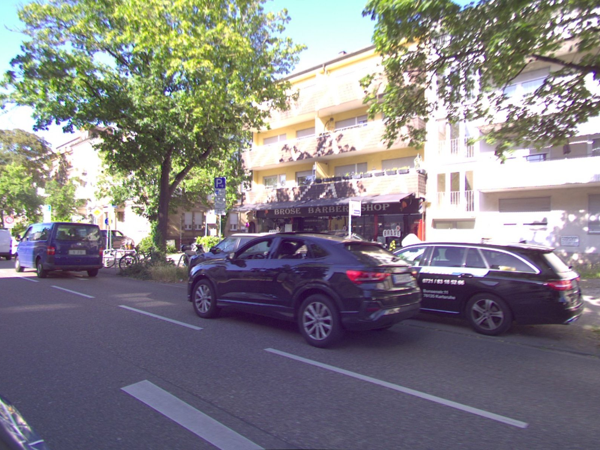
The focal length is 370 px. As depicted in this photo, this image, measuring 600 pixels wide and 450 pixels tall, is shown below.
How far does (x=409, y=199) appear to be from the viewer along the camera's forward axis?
19.3 metres

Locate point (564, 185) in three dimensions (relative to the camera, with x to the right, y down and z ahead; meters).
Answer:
(10.81, -1.59, 15.19)

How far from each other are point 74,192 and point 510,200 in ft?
142

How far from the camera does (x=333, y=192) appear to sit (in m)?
21.3

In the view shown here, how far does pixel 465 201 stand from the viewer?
18.0 meters

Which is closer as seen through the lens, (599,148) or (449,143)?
(599,148)

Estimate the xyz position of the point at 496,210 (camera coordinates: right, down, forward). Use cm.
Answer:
(896, -62, 1700)

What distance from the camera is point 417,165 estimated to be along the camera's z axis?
64.7ft

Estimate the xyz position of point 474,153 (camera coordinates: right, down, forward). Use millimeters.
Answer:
(10193, -4050, 21736)

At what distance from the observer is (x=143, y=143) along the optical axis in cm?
1357

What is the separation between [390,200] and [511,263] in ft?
37.4

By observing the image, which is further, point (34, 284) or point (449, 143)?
point (449, 143)

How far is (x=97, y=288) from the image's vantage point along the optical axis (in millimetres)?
10458

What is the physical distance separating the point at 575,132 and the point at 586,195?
9373mm

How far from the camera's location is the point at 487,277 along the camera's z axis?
5.90 metres

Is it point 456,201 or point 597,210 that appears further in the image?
point 456,201

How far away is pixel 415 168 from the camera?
19.7 metres

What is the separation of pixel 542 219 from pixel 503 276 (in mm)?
12367

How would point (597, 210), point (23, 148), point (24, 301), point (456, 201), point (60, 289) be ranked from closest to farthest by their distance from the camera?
point (24, 301) < point (60, 289) < point (597, 210) < point (456, 201) < point (23, 148)

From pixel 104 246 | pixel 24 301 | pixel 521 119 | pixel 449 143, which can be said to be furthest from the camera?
pixel 449 143

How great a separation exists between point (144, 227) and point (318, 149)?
22813 mm

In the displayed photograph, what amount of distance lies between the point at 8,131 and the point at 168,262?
170 ft

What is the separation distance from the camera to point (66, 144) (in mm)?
58186
